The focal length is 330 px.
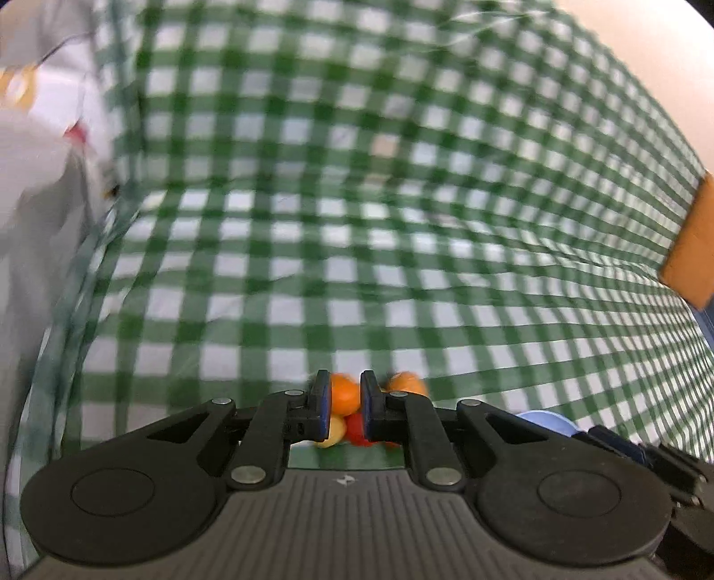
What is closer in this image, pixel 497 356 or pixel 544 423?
pixel 544 423

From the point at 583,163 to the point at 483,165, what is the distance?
9.42 inches

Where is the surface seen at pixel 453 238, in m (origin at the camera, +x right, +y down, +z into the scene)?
(0.156, -0.086, 0.467)

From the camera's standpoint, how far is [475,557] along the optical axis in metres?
0.04

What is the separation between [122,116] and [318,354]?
347 millimetres

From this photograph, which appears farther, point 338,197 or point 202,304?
point 338,197

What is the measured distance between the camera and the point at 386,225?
445 millimetres

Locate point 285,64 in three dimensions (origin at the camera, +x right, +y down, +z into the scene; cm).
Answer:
(-7.4, -27.5, 31.7)

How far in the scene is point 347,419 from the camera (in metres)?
0.27

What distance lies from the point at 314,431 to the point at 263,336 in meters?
0.22

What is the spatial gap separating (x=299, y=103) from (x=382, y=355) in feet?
1.04

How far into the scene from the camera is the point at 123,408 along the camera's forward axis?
8.62 inches

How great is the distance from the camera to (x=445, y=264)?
440 millimetres

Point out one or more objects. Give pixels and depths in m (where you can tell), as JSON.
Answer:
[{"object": "checked cloth", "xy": [357, 223], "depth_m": 0.434}, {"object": "blue plate", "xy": [544, 421]}, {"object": "yellow fruit", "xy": [336, 430]}, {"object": "orange", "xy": [344, 387], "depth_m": 0.275}]

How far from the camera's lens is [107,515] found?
0.04 meters

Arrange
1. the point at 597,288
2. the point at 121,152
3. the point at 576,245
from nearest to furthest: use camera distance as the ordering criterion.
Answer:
the point at 121,152 → the point at 597,288 → the point at 576,245

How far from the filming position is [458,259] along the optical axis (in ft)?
1.48

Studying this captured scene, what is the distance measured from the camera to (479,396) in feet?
1.08
